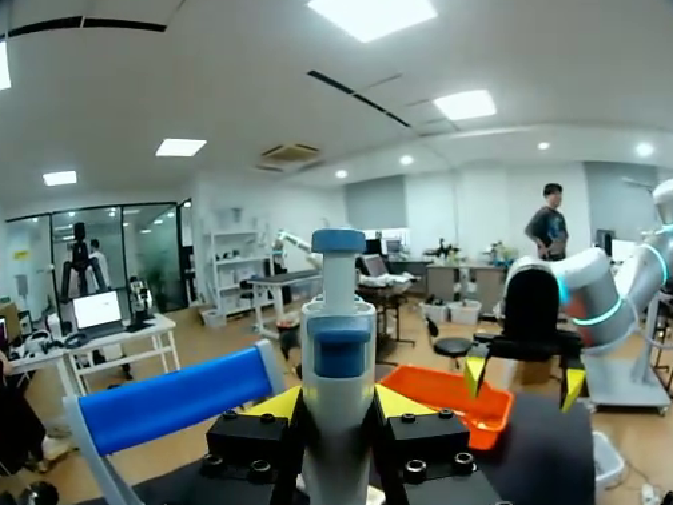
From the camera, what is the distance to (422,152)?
422.5cm

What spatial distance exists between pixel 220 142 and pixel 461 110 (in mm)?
2989

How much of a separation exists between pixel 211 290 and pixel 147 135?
277.8 centimetres

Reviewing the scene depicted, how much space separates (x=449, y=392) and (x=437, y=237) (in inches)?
202.88

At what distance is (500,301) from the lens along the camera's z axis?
3397mm

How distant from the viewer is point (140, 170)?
3.653 metres

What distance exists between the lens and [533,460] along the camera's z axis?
0.324 m

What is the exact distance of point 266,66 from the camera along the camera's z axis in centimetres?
188.8

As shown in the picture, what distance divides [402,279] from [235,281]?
3.212m

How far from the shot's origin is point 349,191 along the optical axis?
6.688 m

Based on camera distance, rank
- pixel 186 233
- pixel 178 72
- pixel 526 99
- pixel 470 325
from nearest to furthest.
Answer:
pixel 178 72
pixel 526 99
pixel 470 325
pixel 186 233

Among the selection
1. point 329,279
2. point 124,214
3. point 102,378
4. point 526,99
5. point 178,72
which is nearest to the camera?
point 329,279

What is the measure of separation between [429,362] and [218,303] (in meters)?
3.313

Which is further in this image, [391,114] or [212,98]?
[391,114]

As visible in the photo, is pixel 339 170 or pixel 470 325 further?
pixel 339 170

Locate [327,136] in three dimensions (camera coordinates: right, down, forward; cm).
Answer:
(-11.7, -160.0, 369.1)

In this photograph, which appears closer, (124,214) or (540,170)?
(540,170)

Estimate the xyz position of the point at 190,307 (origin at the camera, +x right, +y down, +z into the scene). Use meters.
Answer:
(-3.010, 1.080, 5.206)

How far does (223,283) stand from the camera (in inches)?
178.11

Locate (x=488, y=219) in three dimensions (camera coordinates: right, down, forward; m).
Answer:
(2.714, -0.645, 4.580)

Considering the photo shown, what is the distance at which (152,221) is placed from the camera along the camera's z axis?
16.059 feet

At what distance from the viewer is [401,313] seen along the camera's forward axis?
4.243 meters

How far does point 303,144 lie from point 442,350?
331.7 cm
